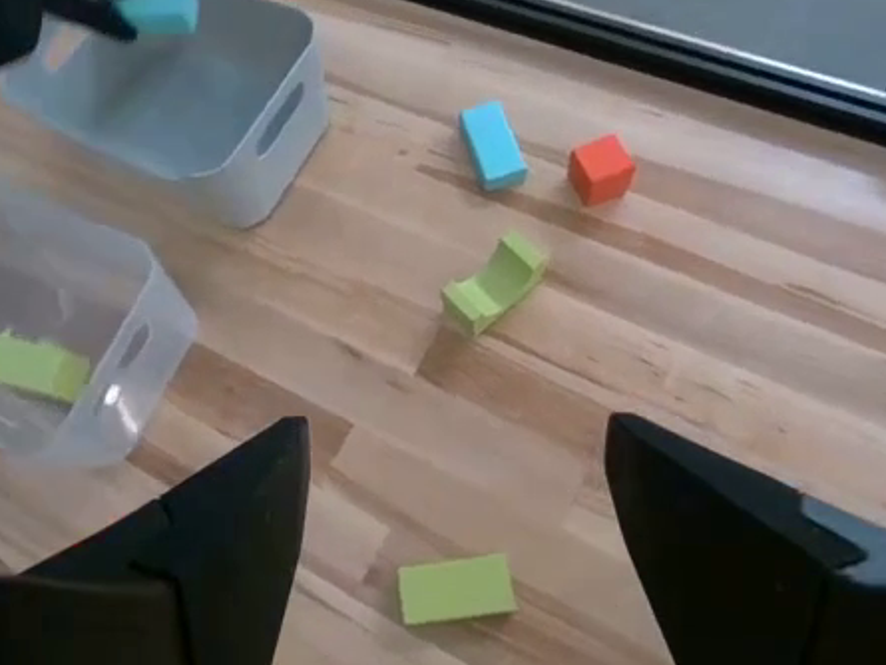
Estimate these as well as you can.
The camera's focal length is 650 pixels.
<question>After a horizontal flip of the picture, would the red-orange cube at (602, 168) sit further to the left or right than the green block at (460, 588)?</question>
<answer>left</answer>
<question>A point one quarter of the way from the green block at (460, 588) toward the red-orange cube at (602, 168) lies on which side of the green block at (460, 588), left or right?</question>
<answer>right</answer>
